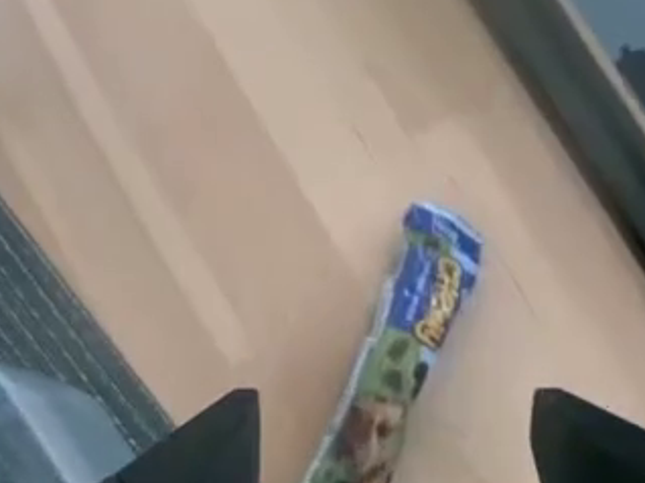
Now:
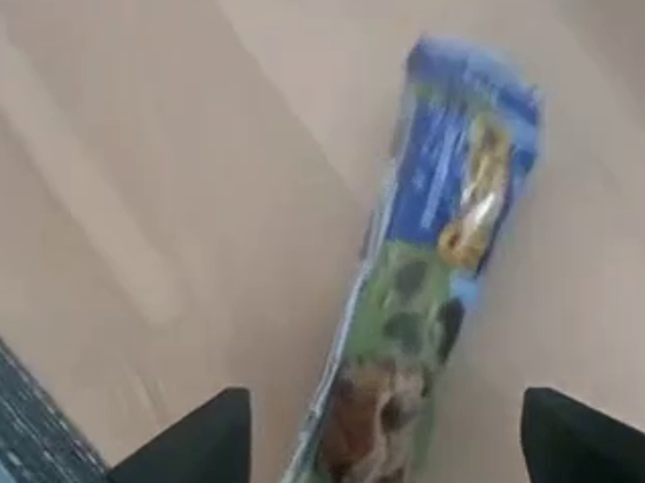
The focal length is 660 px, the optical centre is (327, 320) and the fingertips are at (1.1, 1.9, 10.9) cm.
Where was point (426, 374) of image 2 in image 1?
[404, 406]
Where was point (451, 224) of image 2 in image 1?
[424, 318]
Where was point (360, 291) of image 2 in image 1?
[367, 354]
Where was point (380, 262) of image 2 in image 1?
[381, 339]
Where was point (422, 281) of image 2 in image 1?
[405, 351]
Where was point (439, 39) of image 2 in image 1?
[423, 206]
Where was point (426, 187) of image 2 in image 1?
[411, 295]
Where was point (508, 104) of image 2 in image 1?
[461, 247]
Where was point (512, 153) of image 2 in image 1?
[462, 276]
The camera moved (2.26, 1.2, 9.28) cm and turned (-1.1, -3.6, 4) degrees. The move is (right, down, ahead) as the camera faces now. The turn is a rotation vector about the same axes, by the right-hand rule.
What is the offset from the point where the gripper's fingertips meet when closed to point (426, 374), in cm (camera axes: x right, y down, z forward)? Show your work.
Same point in image 1: (404, 406)
Lens distortion: small
Without the rotation = (404, 406) rotated by (1.1, 3.6, -4) degrees = (452, 387)
Disparity in x = 452 − 426 = 26 px
Pixels from centre = 452 − 327 = 125 px
Depth = (focal length × move right − pixels from centre × move ahead) ÷ disparity = (660 × 2.26 − 125 × 9.28) ÷ 26 = (1491.6 − 1160) ÷ 26 = 331.6 ÷ 26 = 12.8 cm
Right of the camera = (x − centre x) × depth ÷ focal length = (426 − 327) × 12.8 ÷ 660 = 1.9 cm
Down from the camera = (y − centre y) × depth ÷ focal length = (374 − 320) × 12.8 ÷ 660 = 1.0 cm
Offset = (right, down, depth) − fingertips = (1.9, 1.0, 12.8) − (1.1, 1.9, 10.9) = (0.8, -0.9, 1.9) cm
If I closed now, would that point be between the fingertips? no
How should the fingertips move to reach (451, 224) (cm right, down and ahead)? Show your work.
Same point in image 1: (424, 318)
Lens distortion: small
Without the rotation = (424, 318) rotated by (1.1, 3.6, -4) degrees = (466, 297)
Disparity in y = 297 − 224 = 73 px
Pixels from centre = 297 − 320 = -23 px
Depth = (focal length × move down − pixels from centre × move ahead) ÷ disparity = (660 × 1.2 − (-23) × 9.28) ÷ 73 = (792 − (-213.44)) ÷ 73 = 1005.44 ÷ 73 = 13.8 cm
Right of the camera = (x − centre x) × depth ÷ focal length = (451 − 327) × 13.8 ÷ 660 = 2.6 cm
Down from the camera = (y − centre y) × depth ÷ focal length = (224 − 320) × 13.8 ÷ 660 = -2.0 cm
Offset = (right, down, depth) − fingertips = (2.6, -2.0, 13.8) − (1.1, 1.9, 10.9) = (1.5, -3.9, 2.9) cm
If I closed now, would that point be between the fingertips? no
